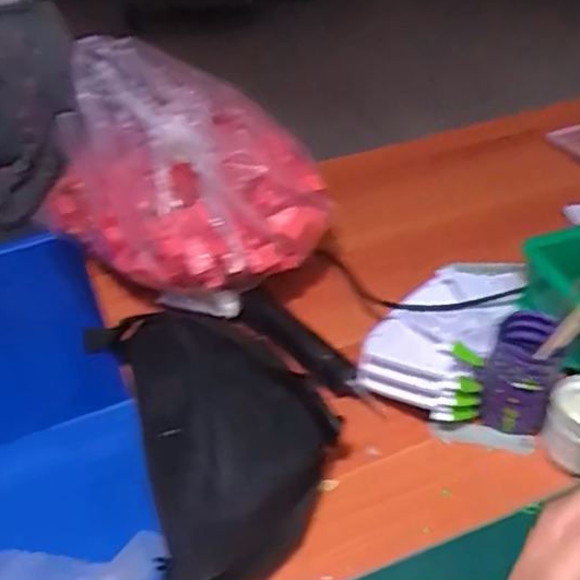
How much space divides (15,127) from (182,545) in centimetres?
98.6

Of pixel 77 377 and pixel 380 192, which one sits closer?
pixel 380 192

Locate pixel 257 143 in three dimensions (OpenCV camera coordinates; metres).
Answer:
(-0.033, -0.148, 0.693)

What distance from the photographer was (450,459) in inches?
22.46

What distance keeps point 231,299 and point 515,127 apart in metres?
0.578

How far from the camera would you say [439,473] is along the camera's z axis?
558mm

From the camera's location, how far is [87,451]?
1079 mm

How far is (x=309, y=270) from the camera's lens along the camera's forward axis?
774mm

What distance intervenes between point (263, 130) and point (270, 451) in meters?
0.340

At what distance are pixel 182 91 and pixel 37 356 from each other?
57.2 cm

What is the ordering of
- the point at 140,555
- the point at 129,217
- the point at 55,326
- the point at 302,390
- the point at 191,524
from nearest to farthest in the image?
the point at 191,524 < the point at 302,390 < the point at 129,217 < the point at 140,555 < the point at 55,326

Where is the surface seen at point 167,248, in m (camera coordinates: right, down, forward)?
(-0.116, -0.039, 0.650)

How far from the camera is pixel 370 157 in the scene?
98.1cm

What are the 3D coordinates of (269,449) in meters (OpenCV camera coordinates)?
(-0.016, 0.126, 0.529)

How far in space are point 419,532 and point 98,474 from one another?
67.7 cm

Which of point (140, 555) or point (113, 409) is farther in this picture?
point (113, 409)

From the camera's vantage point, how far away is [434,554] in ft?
1.603

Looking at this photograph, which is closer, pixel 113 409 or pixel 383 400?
pixel 383 400

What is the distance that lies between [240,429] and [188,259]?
7.26 inches

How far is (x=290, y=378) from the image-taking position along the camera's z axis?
0.566m

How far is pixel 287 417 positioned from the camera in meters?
0.547

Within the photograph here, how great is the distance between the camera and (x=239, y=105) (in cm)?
68.5

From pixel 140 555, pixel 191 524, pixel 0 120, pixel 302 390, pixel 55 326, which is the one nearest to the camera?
pixel 191 524
